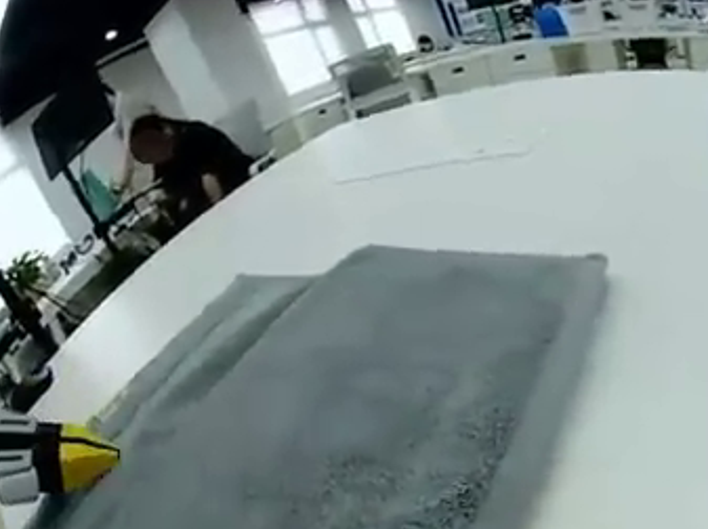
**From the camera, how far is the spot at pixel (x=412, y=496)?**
I'd estimate 12.7 cm.

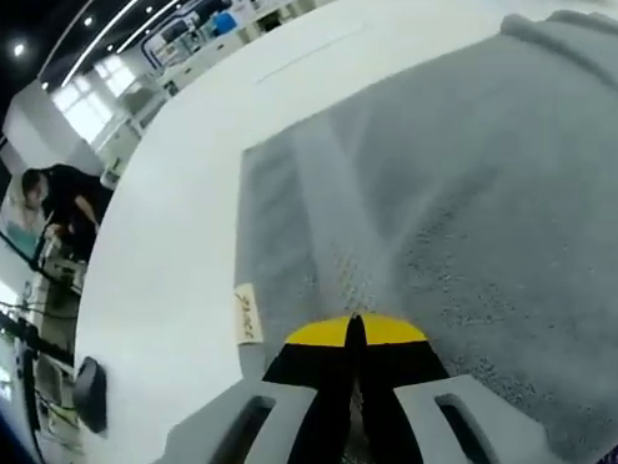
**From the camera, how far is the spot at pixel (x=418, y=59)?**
I'd estimate 23.3 cm.

